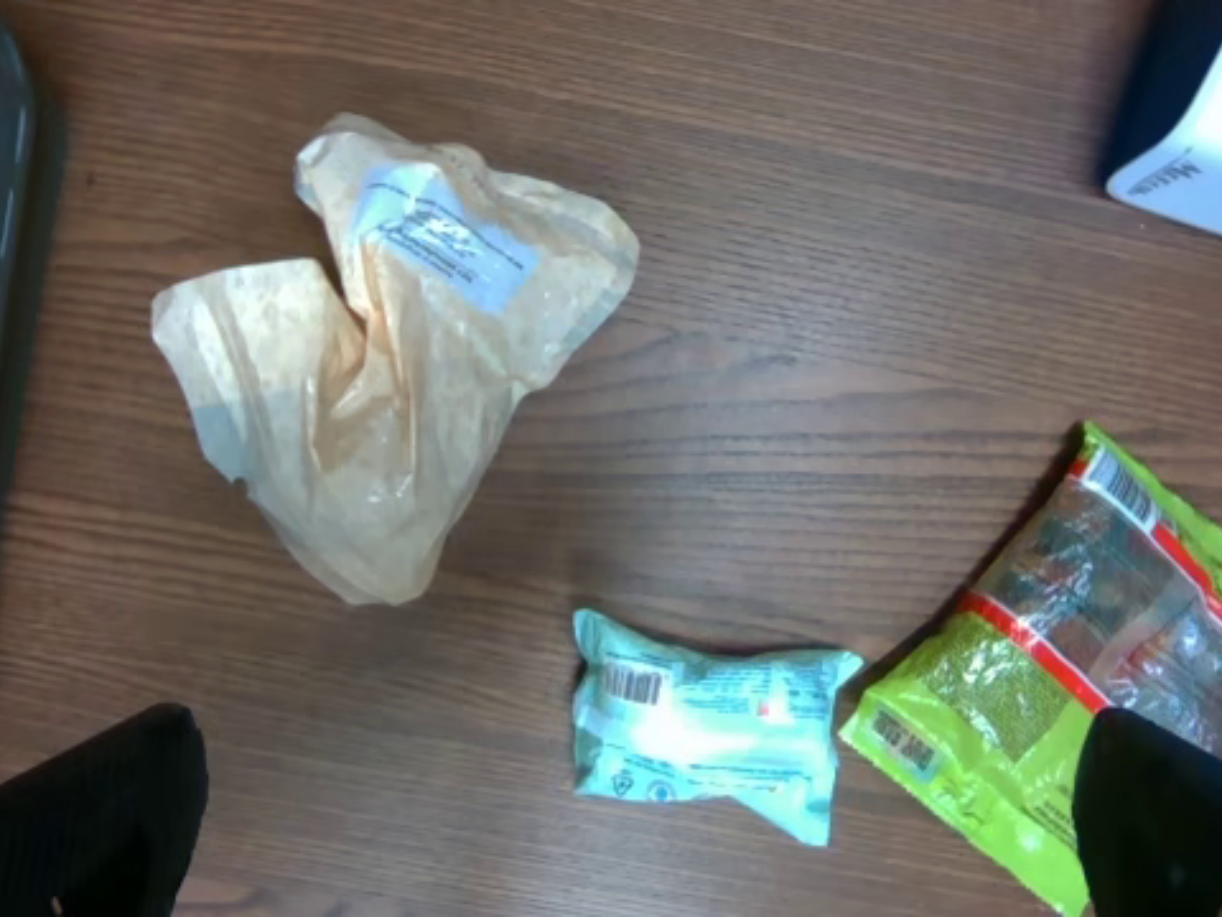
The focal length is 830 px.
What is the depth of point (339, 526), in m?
0.32
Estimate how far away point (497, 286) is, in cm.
32.0
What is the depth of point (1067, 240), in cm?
37.9
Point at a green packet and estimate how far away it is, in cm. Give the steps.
Position in the image: (1126, 612)
Edge pixels: (955, 828), (1208, 522)
Apparent size = √((1208 − 955)² + (828 − 522)²) = 397 px
Real size ≈ 18.3 cm
Distance = focal length × real size / apparent size = 830 × 18.3 / 397 = 38.3 cm
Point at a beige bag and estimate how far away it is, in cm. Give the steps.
Position in the image: (352, 398)
Edge pixels: (254, 497), (482, 162)
Apparent size = √((482 − 254)² + (497 − 162)²) = 405 px
Real size ≈ 15.8 cm
Distance = focal length × real size / apparent size = 830 × 15.8 / 405 = 32.4 cm
